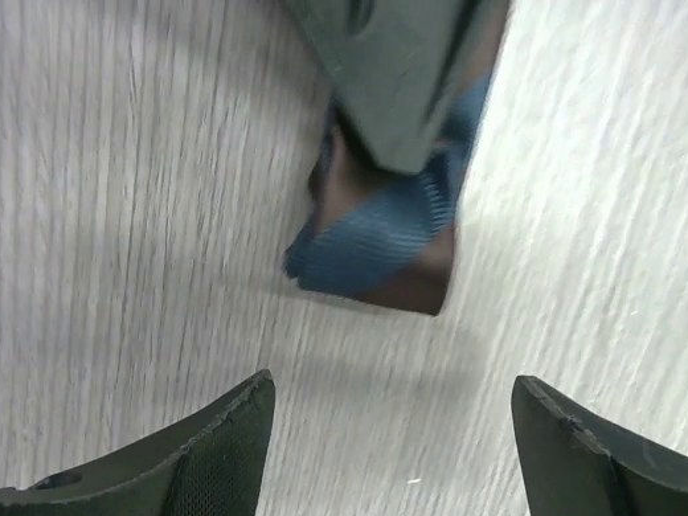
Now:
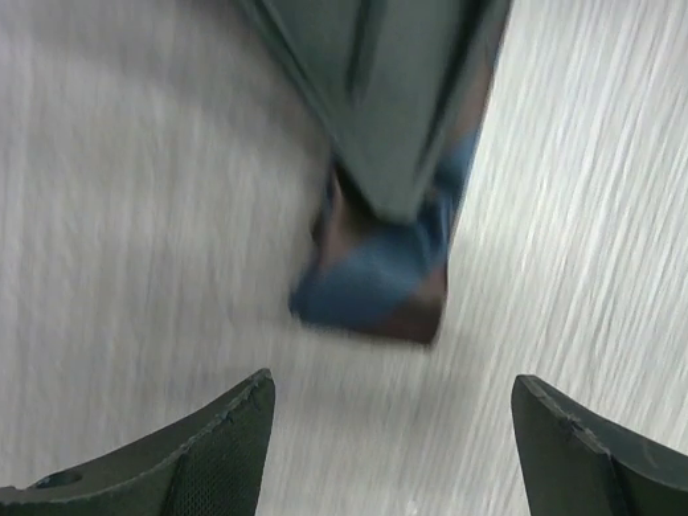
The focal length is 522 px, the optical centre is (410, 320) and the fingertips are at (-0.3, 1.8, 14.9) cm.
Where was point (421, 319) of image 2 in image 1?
[427, 283]
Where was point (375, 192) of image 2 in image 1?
[378, 141]
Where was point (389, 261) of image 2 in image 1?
[393, 218]
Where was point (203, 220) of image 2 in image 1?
[188, 167]
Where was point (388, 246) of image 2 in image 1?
[392, 202]
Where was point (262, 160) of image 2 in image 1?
[253, 101]
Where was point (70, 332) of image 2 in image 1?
[46, 292]
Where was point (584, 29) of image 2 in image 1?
out of view
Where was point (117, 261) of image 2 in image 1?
[94, 213]
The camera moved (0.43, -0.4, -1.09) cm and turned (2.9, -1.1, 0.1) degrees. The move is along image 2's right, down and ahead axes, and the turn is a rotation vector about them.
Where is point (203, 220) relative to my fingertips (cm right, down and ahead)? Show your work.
Same point in image 1: (188, 167)
Lens distortion: small
Without the rotation = (188, 167) rotated by (-2.9, 1.1, -0.1) degrees = (202, 197)
Parallax in y = 197 - 220 = -23 px
Pixels from centre = 197 - 320 = -123 px
Depth = (focal length * move down - pixels from centre * move ahead) / parallax = (522 * (-0.4) - (-123) * (-1.09)) / (-23) = (-208.8 - 134.07) / (-23) = -342.87 / (-23) = 14.9 cm
Right of the camera = (x - centre x) * depth / focal length = (203 - 410) * 14.9 / 522 = -5.9 cm
Down from the camera = (y - centre y) * depth / focal length = (220 - 320) * 14.9 / 522 = -2.9 cm
Offset = (right, down, depth) - fingertips = (-5.9, -2.9, 14.9) - (-0.3, 1.8, 14.9) = (-5.6, -4.7, 0.0) cm
Between the fingers? no
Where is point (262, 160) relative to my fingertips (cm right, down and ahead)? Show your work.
Same point in image 1: (253, 101)
Lens distortion: small
Without the rotation = (253, 101) rotated by (-2.9, 1.1, -0.1) degrees = (266, 133)
Parallax in y = 133 - 160 = -27 px
Pixels from centre = 133 - 320 = -187 px
Depth = (focal length * move down - pixels from centre * move ahead) / parallax = (522 * (-0.4) - (-187) * (-1.09)) / (-27) = (-208.8 - 203.83) / (-27) = -412.63 / (-27) = 15.3 cm
Right of the camera = (x - centre x) * depth / focal length = (262 - 410) * 15.3 / 522 = -4.3 cm
Down from the camera = (y - centre y) * depth / focal length = (160 - 320) * 15.3 / 522 = -4.7 cm
Offset = (right, down, depth) - fingertips = (-4.3, -4.7, 15.3) - (-0.3, 1.8, 14.9) = (-4.0, -6.5, 0.4) cm
Between the fingers? no
